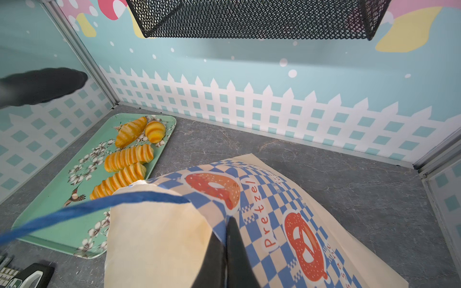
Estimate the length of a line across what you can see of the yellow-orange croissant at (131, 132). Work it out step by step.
True size ≈ 6.0 cm
Opposite edges: (125, 124), (135, 138)
Size in pixels = √((135 − 125)² + (138 − 124)²) = 17 px
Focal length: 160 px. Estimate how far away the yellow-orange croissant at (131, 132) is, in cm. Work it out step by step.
Distance from the camera = focal length × true size ÷ size in pixels = 160 × 6.0 ÷ 17 = 56.5 cm
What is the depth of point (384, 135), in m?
0.442
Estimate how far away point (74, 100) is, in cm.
67.1
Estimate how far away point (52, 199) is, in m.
0.474
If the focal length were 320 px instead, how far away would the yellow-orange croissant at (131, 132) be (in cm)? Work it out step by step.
Distance from the camera = focal length × true size ÷ size in pixels = 320 × 6.0 ÷ 17 = 112.9 cm
